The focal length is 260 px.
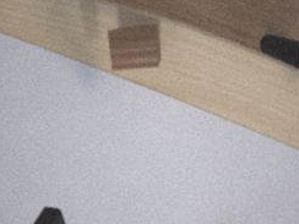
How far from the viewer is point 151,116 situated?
6.88 inches

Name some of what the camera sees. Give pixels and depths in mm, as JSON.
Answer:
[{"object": "block", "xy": [135, 46], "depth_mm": 133}]

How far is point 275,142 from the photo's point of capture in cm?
17.3

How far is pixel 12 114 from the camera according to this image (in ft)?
0.607

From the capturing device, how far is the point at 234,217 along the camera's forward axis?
20.1 centimetres

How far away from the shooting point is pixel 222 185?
0.622ft

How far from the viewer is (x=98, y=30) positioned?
159 mm

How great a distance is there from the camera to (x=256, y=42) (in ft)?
3.162

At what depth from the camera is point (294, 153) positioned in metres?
0.174
